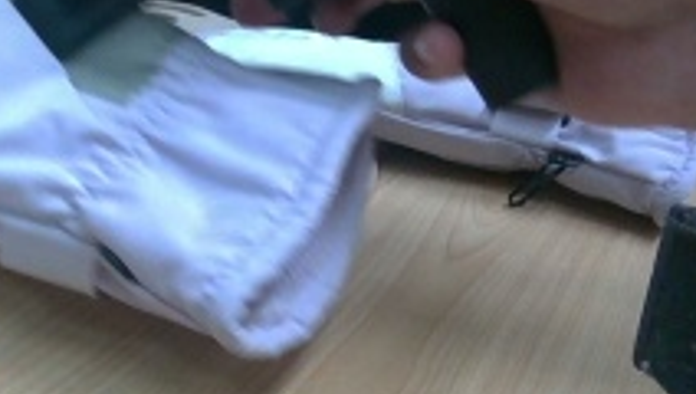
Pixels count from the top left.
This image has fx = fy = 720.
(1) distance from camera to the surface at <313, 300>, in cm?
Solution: That's 18.4 cm.
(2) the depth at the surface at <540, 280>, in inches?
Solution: Approximately 10.2 in.
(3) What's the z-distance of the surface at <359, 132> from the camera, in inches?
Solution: 7.5 in or so.
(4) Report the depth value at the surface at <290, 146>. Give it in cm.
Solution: I'd say 18.3 cm.
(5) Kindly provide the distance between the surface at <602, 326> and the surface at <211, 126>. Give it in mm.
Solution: Straight line: 139 mm.
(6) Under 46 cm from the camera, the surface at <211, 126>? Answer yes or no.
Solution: yes
